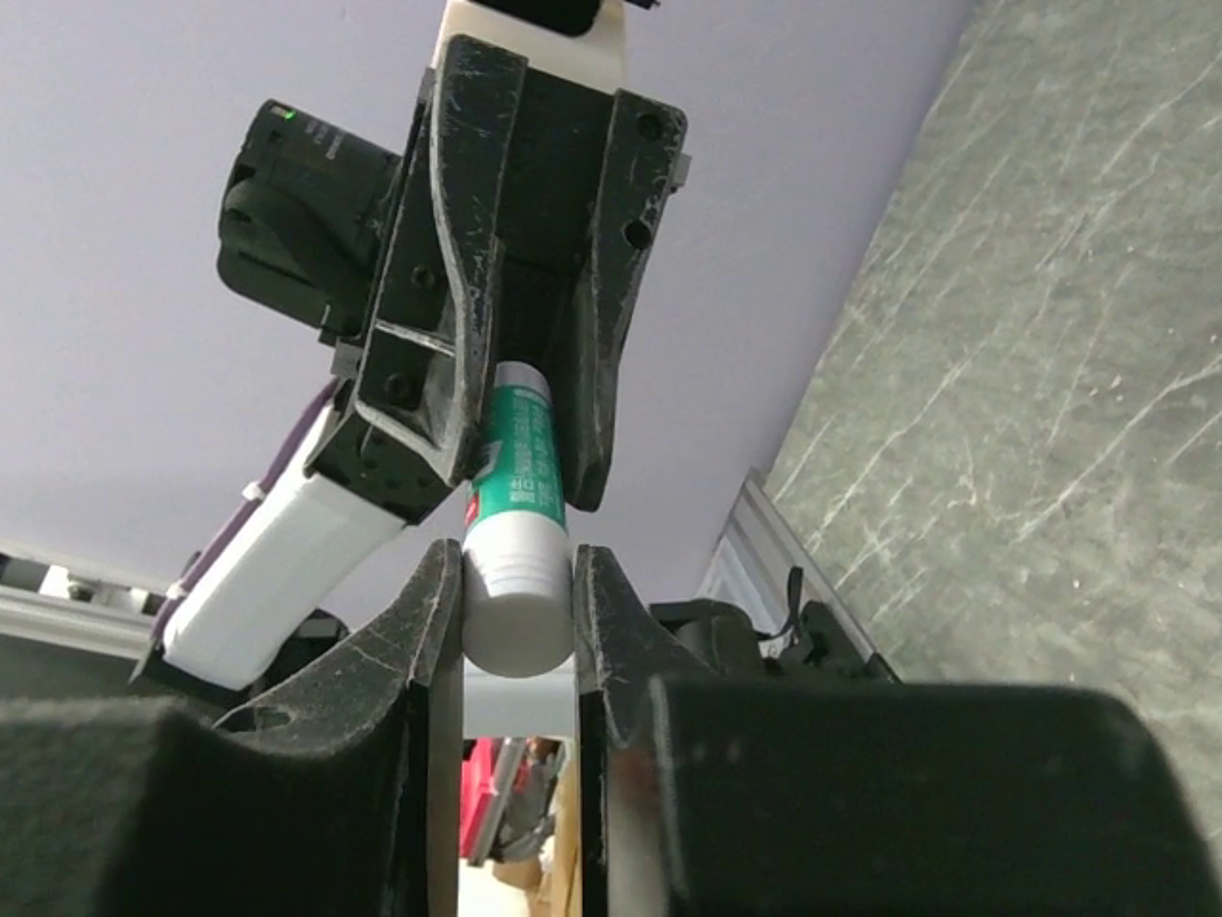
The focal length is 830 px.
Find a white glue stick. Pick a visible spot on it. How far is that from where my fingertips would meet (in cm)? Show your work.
Where the fingertips would meet: at (534, 559), depth ≈ 14.9 cm
White glue stick: at (514, 545), depth ≈ 13.7 cm
Forward = object depth - fingertip depth = 13.7 - 14.9 = -1.2 cm
Right of the fingertips ≈ -0.3 cm
Down from the fingertips ≈ -0.4 cm
Straight-line distance = √(forward² + right² + down²) = √((-1.2)² + (-0.3)² + (-0.4)²) = 1.3 cm
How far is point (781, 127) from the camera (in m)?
0.673
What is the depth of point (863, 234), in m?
0.705
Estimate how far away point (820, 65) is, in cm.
65.7
